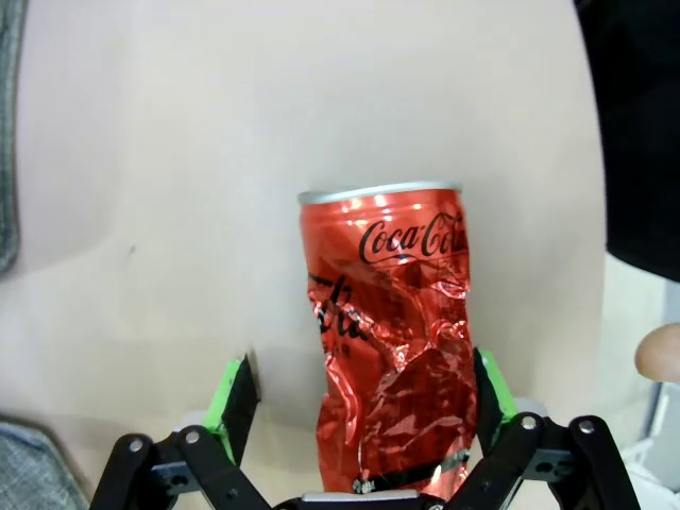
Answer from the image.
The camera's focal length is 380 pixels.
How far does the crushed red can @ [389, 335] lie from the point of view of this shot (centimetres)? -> About 9.6 centimetres.
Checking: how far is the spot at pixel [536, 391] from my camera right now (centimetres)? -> Around 15.5 centimetres.
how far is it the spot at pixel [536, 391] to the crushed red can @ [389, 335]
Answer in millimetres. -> Looks like 104 millimetres.
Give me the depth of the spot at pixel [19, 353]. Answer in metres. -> The depth is 0.144 metres.
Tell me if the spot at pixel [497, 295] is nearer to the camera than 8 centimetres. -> No.
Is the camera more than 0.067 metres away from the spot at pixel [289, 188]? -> Yes.
